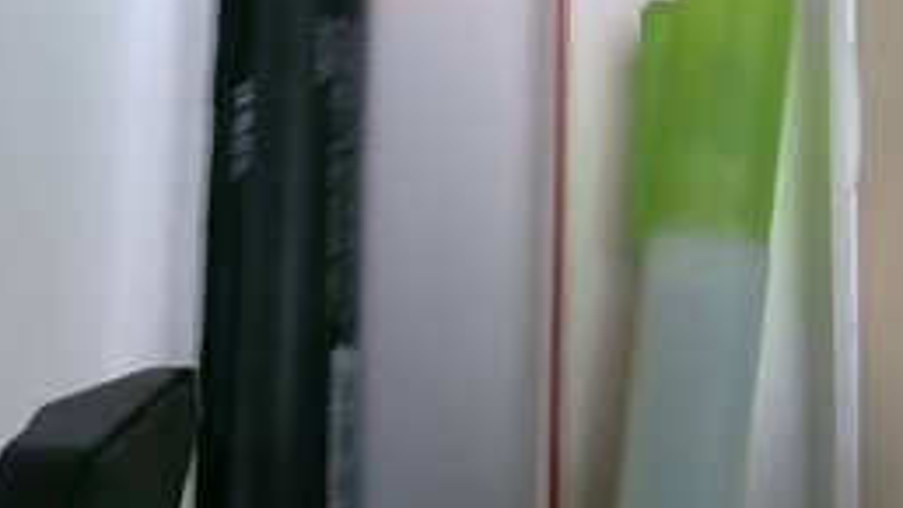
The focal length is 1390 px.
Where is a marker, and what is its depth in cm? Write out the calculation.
Position in the image: (295, 106)
Endpoints: (235, 191), (357, 193)
Span in pixels = √((357 − 235)² + (193 − 191)²) = 122 px
Real span ≈ 1.6 cm
Depth = focal length × real span / span in pixels = 1390 × 1.6 / 122 = 18.2 cm
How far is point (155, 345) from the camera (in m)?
0.18
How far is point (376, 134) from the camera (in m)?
0.19
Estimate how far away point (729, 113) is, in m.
0.17
